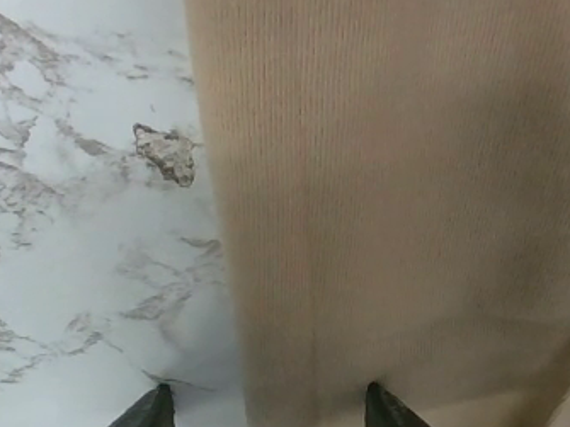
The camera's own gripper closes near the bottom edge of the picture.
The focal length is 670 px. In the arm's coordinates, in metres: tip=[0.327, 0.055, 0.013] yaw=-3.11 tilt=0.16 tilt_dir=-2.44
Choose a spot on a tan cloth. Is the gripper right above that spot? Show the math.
Tan cloth: pixel (475, 109)
Where the gripper would land: (269, 407)
Gap right in the image ≈ 0.034 m
Gap up in the image ≈ 0.068 m
Image right, in the arm's axes = (cos(yaw), sin(yaw)) = (cos(-3.11), sin(-3.11)) = (-1.000, -0.032)
Image up, in the arm's axes = (-sin(yaw), cos(yaw)) = (0.032, -1.000)
Move = gap right × image right + gap up × image up = 0.034 × (-1.000, -0.032) + 0.068 × (0.032, -1.000) = (-0.032, -0.069) m
Target = tip + move = (0.327, 0.055) + (-0.032, -0.069) = (0.295, -0.014) m
Length of the move = √((-0.032)² + (-0.069)²) = 0.076 m
Lined up (within 0.02 m)? 0.076 ≥ 0.02, so no
